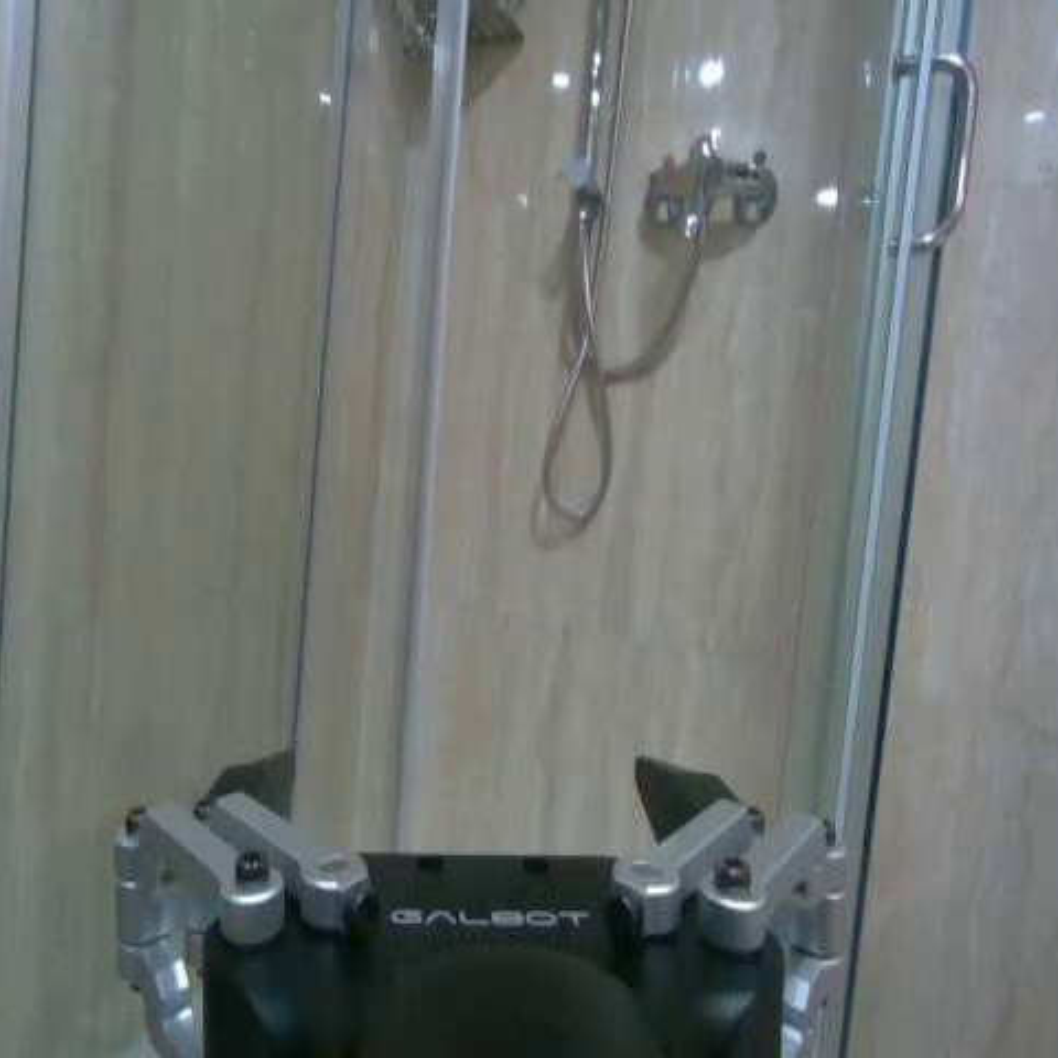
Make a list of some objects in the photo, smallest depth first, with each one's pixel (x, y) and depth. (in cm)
silver shower hose: [587, 364], 128.7 cm
glass shower door: [474, 677], 133.9 cm

